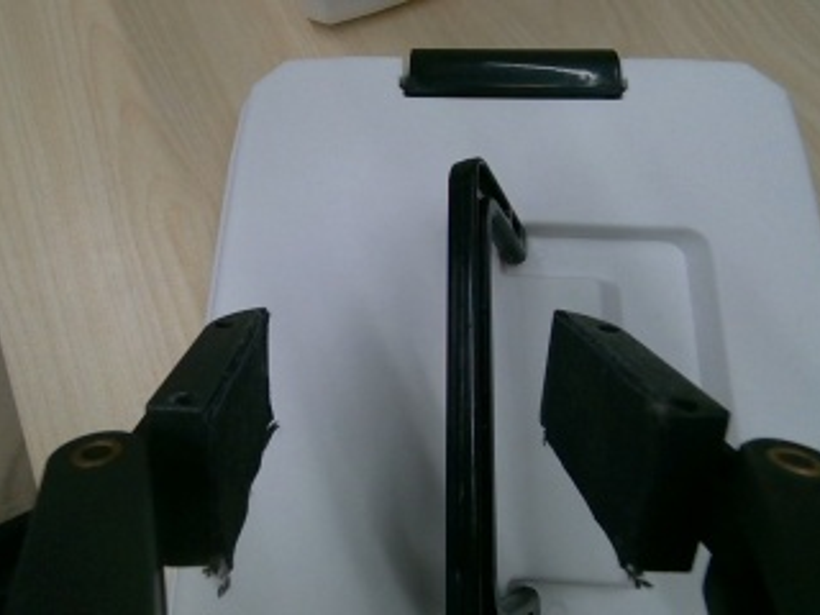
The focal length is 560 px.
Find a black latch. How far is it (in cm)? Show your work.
Location: (513, 73)
Edges: (406, 74), (621, 74)
Size in the image = 621 - 406 = 215 px
Actual size: about 7.1 cm
Distance = focal length * actual size / size in the image = 560 * 7.1 / 215 = 18.5 cm
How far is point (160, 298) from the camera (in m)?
0.198
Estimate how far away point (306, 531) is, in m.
0.153
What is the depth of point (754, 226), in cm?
17.0
